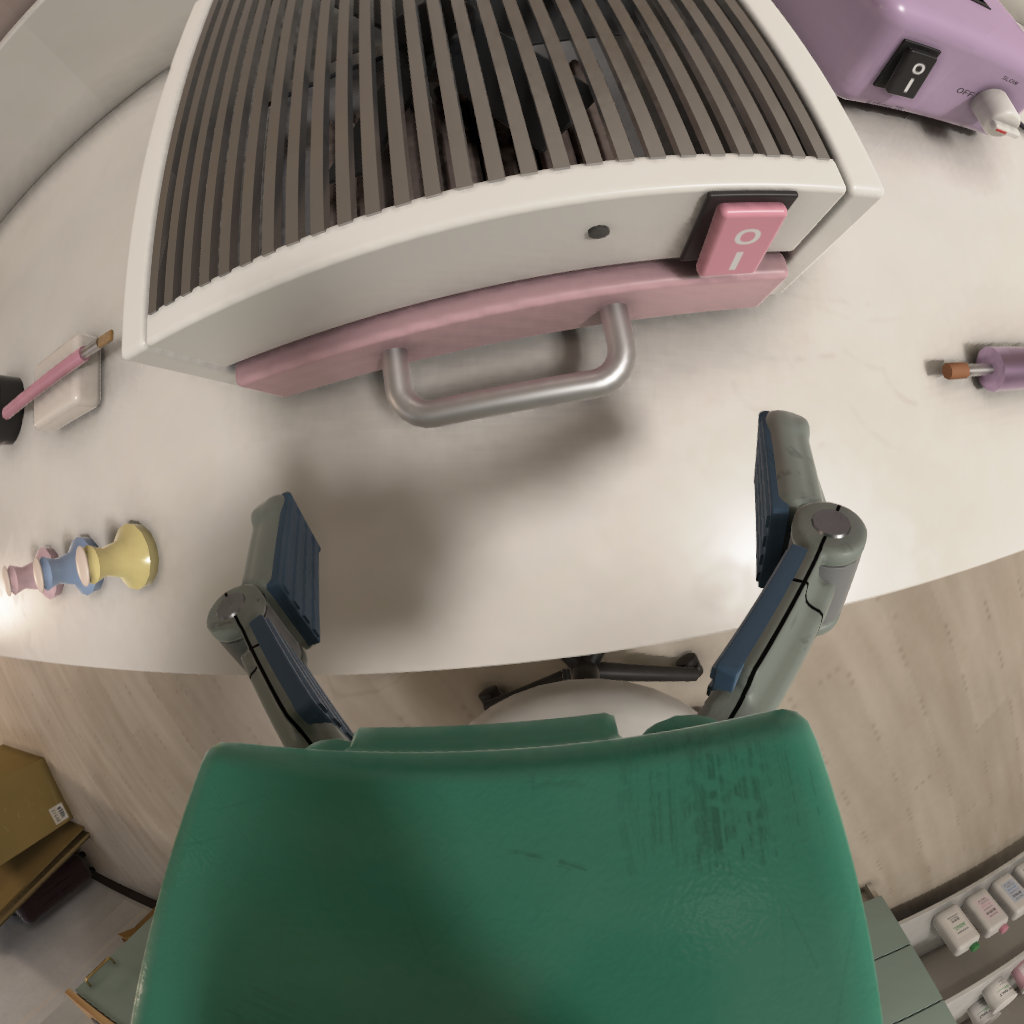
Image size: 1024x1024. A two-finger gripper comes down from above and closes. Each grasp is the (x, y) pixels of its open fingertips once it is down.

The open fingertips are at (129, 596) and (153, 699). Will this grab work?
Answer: No

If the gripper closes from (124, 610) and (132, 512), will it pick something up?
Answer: Yes

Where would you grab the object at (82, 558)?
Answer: [[123, 601], [129, 520]]

